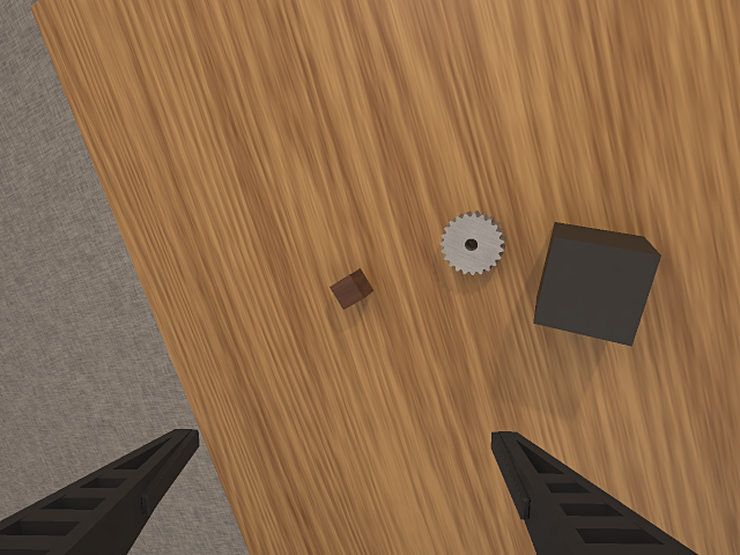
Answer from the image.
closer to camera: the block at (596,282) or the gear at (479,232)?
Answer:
The block
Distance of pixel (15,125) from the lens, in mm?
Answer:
About 1747 millimetres
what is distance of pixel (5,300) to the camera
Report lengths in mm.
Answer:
About 2075 millimetres
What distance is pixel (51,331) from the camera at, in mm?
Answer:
About 2011 millimetres
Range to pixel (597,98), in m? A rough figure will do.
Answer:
About 0.29 metres
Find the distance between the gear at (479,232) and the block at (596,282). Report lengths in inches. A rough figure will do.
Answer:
About 3 inches
